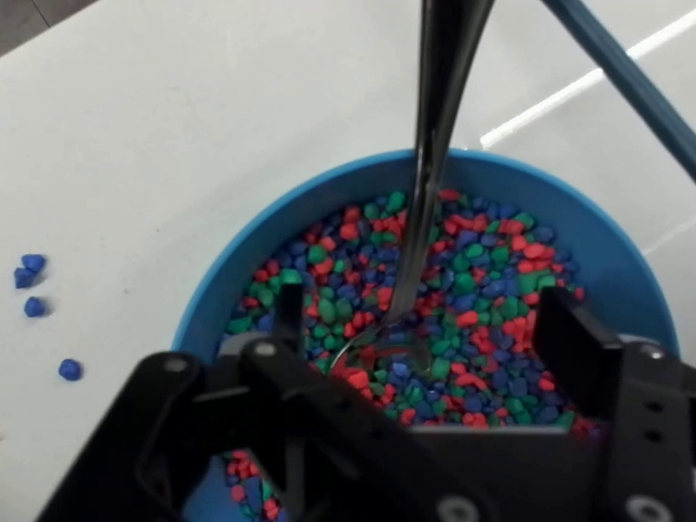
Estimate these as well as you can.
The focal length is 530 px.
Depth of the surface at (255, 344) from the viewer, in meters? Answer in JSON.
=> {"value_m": 0.127}
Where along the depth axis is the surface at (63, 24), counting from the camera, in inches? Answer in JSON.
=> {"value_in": 8.3}
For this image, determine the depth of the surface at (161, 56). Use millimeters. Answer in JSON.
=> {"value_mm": 217}
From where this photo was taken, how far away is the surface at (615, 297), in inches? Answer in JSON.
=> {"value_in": 7.7}
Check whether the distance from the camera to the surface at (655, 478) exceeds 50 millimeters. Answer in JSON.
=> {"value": true}
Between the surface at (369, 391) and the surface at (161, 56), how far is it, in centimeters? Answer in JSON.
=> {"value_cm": 16.2}
